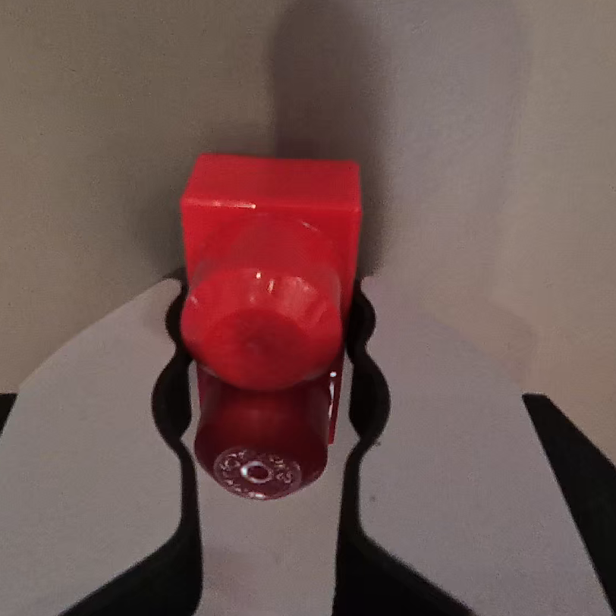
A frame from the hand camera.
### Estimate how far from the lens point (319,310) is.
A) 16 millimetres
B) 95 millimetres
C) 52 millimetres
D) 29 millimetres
B) 95 millimetres

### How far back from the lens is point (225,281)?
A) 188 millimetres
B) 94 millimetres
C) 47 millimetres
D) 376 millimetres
B) 94 millimetres

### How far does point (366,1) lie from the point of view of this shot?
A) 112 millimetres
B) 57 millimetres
A) 112 millimetres

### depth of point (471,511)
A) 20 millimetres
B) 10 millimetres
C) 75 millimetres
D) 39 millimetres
C) 75 millimetres

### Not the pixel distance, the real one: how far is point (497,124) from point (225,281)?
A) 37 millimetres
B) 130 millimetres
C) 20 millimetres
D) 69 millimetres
D) 69 millimetres

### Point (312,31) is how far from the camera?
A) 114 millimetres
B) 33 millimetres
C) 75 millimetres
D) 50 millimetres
A) 114 millimetres

